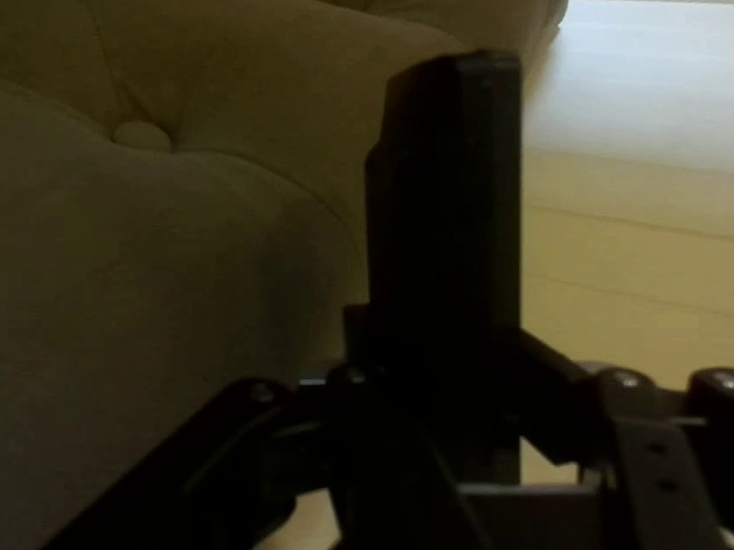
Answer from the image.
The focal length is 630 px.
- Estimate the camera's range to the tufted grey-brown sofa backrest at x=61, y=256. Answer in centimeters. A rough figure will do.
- The tufted grey-brown sofa backrest at x=61, y=256 sits about 15 centimeters away.
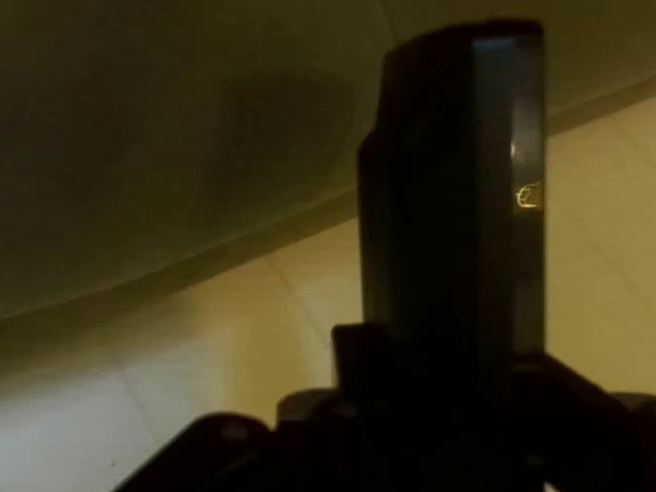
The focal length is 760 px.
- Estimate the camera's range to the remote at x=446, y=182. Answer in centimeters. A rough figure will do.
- The remote at x=446, y=182 sits about 14 centimeters away.
